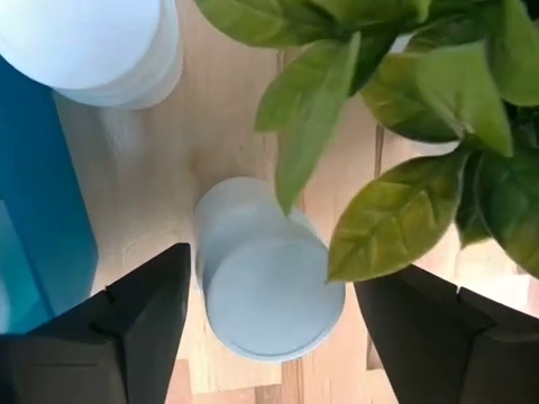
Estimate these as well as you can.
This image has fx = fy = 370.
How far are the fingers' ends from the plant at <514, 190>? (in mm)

Around 64 mm, I'd say.

